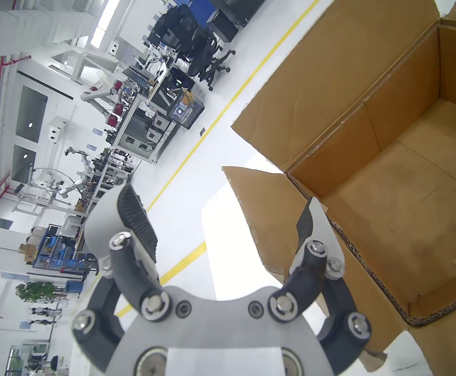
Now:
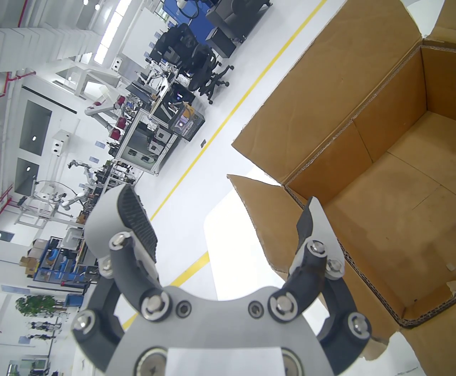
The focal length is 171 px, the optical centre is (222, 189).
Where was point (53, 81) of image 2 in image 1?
[49, 65]
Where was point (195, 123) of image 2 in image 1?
[194, 111]
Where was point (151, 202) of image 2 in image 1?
[149, 191]
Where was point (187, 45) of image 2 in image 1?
[187, 27]
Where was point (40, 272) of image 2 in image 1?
[40, 259]
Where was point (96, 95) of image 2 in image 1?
[92, 80]
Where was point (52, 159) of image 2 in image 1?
[49, 146]
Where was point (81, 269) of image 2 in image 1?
[80, 256]
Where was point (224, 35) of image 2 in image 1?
[226, 18]
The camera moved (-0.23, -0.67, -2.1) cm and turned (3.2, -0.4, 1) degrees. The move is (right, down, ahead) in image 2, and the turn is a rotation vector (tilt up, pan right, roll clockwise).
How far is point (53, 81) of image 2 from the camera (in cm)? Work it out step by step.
Match in image 1: (49, 65)
Lens distortion: too large to triangulate
Estimated depth ≈ 499.9 cm
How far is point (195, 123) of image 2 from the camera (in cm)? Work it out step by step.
Match in image 1: (194, 111)
Lens distortion: small
Without the rotation = (194, 111) rotated by (-3.2, 0.4, -1) degrees = (195, 123)
Shift in x = 195 - 195 = 0 px, too small to triangulate
Estimated depth ≈ 282.0 cm
